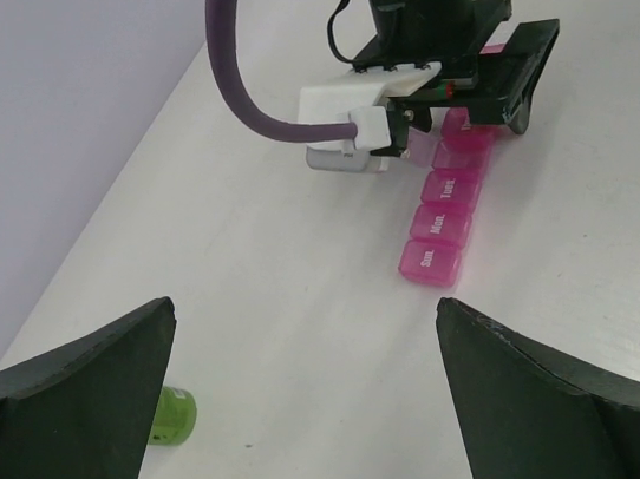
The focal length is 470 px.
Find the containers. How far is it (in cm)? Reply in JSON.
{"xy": [449, 201], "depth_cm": 32.6}
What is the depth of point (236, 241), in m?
0.466
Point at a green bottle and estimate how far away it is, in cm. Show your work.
Location: (171, 415)
Opposite edges: (168, 445), (182, 389)
Size in pixels = sqrt((182 - 168)^2 + (445 - 389)^2) = 58 px
Physical size: about 4.7 cm
Depth = focal length * physical size / size in pixels = 470 * 4.7 / 58 = 38.1 cm
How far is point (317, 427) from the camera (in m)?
0.343
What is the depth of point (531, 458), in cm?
8.7
